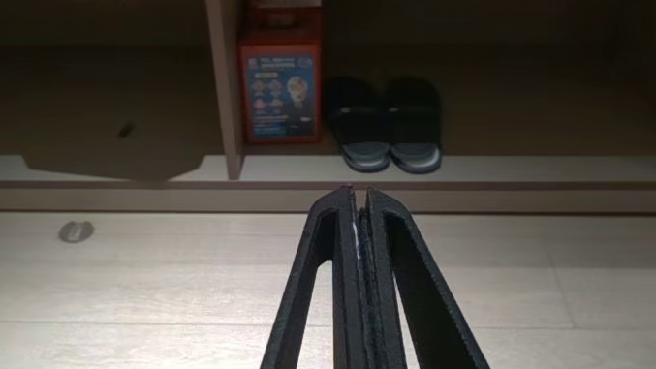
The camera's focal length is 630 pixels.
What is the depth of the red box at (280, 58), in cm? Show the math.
True size ≈ 23.0 cm
Endpoints: (280, 9), (280, 142)
Size in pixels = 142 - 9 = 133 px
Depth = focal length × true size / size in pixels = 630 × 23.0 / 133 = 108.9 cm
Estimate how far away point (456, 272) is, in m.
1.006
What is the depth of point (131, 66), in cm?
135.2
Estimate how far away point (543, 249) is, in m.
1.047
